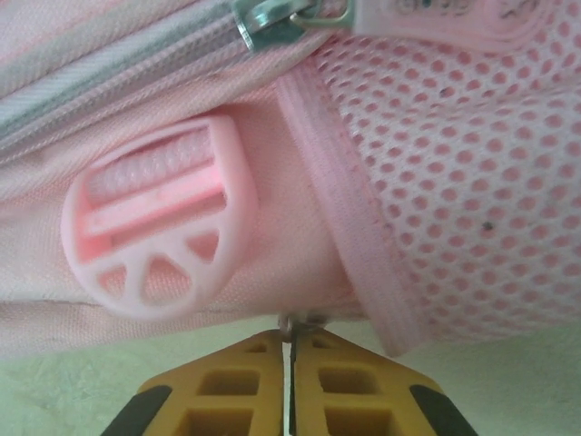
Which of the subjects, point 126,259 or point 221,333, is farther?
point 221,333

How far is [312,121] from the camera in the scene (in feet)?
0.268

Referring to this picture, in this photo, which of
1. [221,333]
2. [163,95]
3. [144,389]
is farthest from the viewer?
[221,333]

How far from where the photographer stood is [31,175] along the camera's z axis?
0.093 metres

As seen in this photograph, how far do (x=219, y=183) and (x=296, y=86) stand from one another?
29 mm

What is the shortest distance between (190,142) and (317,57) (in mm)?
37

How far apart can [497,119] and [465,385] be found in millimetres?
77

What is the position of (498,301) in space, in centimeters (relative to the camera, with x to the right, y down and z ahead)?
(4.5, 1.8, 7.7)

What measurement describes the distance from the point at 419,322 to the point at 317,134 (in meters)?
0.049

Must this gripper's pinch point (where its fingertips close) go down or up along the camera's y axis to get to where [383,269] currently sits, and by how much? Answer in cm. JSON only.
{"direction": "up", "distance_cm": 2.4}

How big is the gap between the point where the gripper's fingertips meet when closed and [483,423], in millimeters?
59

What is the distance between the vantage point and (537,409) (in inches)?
3.75

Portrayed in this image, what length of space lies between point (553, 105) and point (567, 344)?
0.065m

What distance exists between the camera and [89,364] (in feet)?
0.568

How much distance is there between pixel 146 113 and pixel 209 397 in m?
0.066

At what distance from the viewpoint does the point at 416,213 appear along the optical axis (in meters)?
0.077

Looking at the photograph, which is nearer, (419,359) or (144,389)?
(144,389)

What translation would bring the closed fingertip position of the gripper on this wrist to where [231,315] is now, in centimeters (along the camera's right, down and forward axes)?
(-1.7, -0.9, 0.2)

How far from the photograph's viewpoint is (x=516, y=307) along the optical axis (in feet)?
0.252

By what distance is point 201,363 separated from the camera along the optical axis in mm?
72

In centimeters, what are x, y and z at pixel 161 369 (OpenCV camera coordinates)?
(-5.7, 6.6, 15.3)

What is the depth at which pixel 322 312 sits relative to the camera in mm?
94

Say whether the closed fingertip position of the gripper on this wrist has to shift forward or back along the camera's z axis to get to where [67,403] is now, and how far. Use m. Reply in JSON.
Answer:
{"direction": "forward", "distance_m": 0.084}

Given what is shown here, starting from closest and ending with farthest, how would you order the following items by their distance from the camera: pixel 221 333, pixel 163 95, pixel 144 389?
pixel 144 389 → pixel 163 95 → pixel 221 333

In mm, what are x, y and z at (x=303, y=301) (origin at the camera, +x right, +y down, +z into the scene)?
(3, 22, 92)

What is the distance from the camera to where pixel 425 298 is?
8.1 cm
